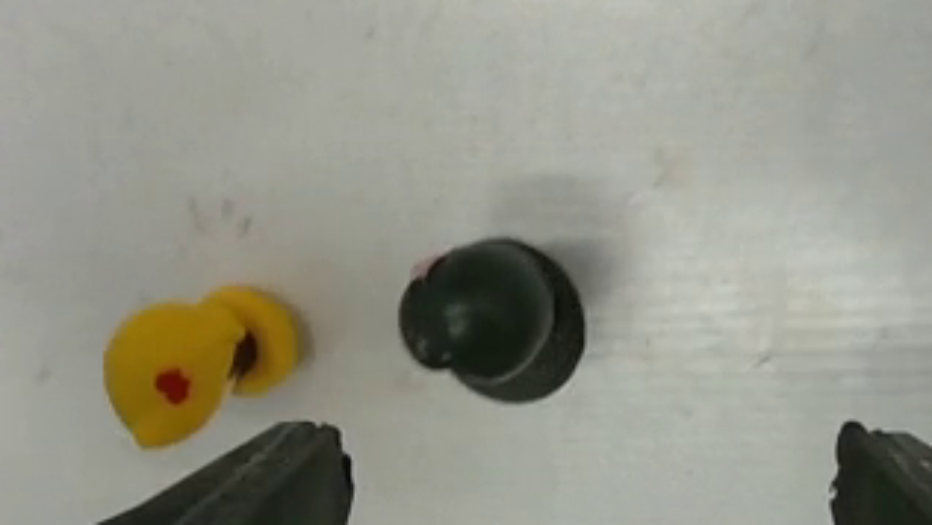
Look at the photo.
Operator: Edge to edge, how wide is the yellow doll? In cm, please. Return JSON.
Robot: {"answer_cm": 2.9}
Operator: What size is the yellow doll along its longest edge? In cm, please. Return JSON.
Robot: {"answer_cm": 5.6}
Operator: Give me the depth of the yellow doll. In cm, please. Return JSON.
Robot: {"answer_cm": 30.3}
